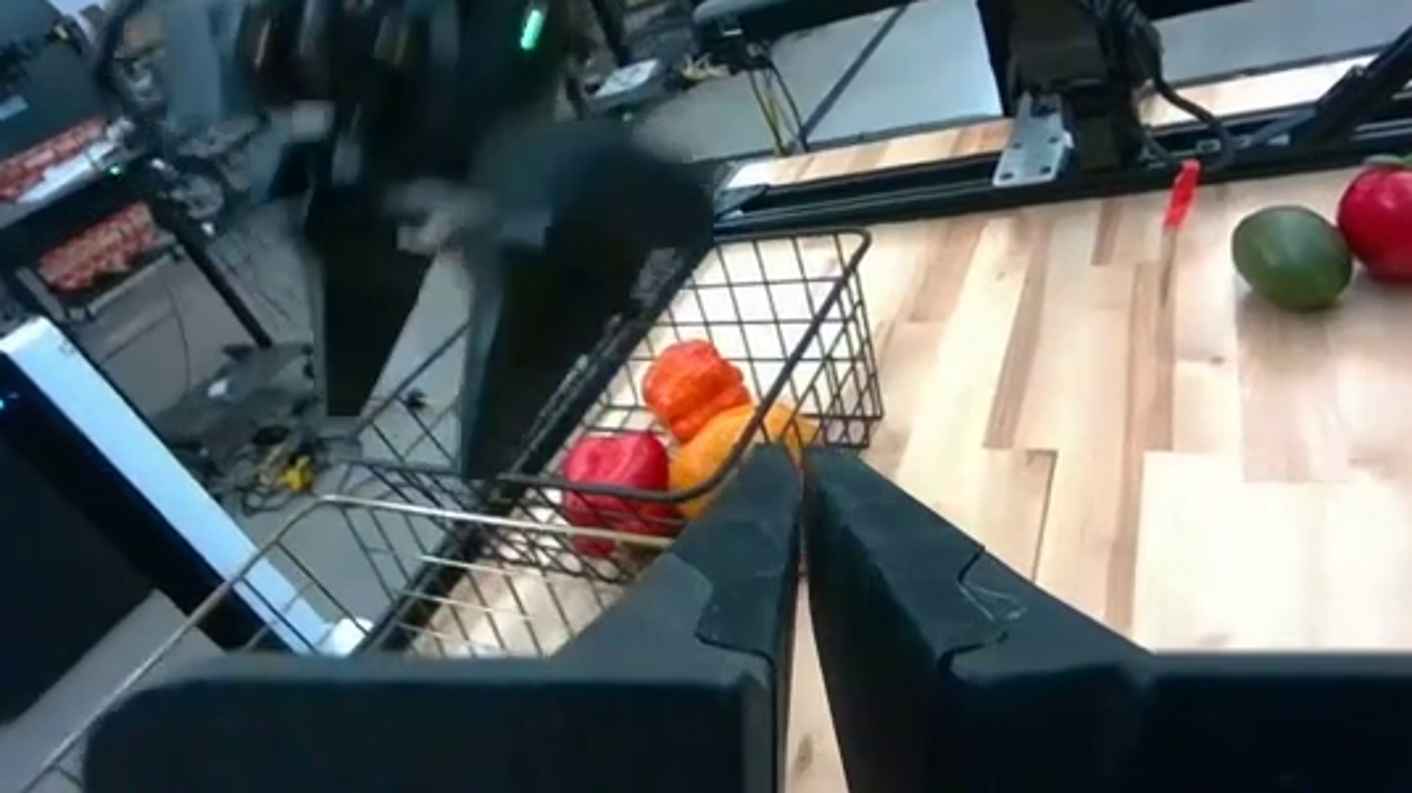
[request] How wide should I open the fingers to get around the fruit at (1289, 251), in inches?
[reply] 2.4 inches.
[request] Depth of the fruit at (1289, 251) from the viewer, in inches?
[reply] 18.6 inches.
